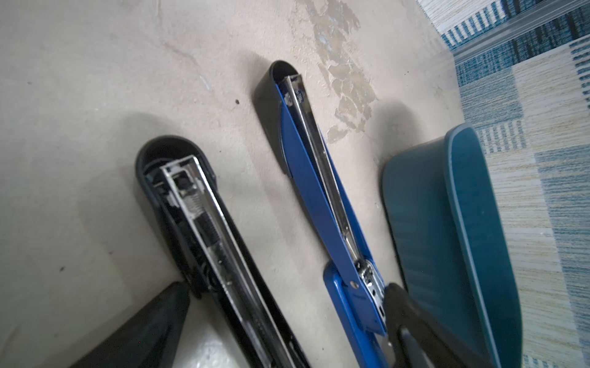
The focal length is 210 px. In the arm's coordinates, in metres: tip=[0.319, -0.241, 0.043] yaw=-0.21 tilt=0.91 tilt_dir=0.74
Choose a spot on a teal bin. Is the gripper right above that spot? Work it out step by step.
Teal bin: pixel (439, 200)
Spot straight below the gripper: (279, 295)
Error right in the image: about 0.145 m
Error up in the image: about 0.049 m
Image right, in the arm's axes = (cos(yaw), sin(yaw)) = (cos(-0.21), sin(-0.21)) = (0.978, -0.208)
Image up, in the arm's axes = (-sin(yaw), cos(yaw)) = (0.208, 0.978)
Move = error right * image right + error up * image up = 0.145 * (0.978, -0.208) + 0.049 * (0.208, 0.978) = (0.152, 0.018) m
Goal = tip + move = (0.319, -0.241) + (0.152, 0.018) = (0.471, -0.223) m
Length of the move = sqrt(0.152^2 + 0.018^2) = 0.153 m
Lined up (within 0.02 m)? 0.153 >= 0.02, so no
